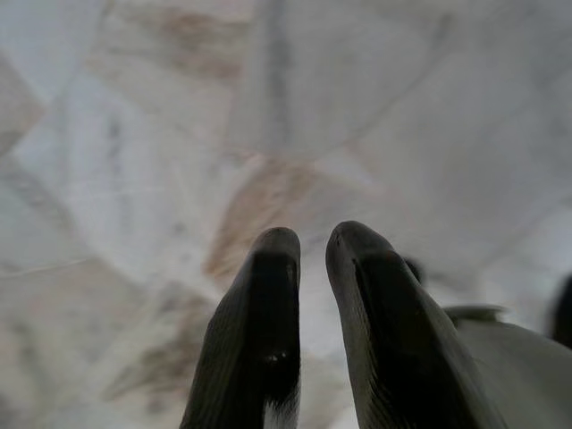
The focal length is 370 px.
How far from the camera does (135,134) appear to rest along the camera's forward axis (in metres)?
0.814

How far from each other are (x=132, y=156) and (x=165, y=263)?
9.93 inches

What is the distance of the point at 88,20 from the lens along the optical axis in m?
0.846

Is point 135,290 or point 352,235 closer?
point 352,235

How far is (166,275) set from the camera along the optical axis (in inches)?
31.01

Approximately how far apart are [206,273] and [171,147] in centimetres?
28.5

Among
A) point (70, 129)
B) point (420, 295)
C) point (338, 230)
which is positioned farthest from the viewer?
point (70, 129)

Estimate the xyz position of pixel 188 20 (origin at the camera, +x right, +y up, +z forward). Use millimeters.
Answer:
(-223, 444, 805)

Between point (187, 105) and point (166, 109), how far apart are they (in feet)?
0.169

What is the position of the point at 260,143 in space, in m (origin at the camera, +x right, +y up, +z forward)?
(-0.054, 0.147, 0.722)

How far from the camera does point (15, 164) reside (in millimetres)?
878

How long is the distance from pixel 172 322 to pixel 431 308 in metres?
0.805

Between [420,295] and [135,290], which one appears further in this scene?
[135,290]

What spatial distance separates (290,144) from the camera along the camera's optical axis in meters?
0.706

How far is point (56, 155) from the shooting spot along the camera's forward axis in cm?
85.3

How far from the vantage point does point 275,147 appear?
2.338 feet

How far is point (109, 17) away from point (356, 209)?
72.8 cm

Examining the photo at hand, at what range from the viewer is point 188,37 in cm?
80.3

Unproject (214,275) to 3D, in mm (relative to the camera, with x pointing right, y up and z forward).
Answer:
(-150, -122, 749)

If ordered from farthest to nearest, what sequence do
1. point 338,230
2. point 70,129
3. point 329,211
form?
point 70,129 > point 329,211 > point 338,230

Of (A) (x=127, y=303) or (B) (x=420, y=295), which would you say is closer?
(B) (x=420, y=295)

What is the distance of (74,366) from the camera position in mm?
857

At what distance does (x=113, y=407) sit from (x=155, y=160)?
584 mm
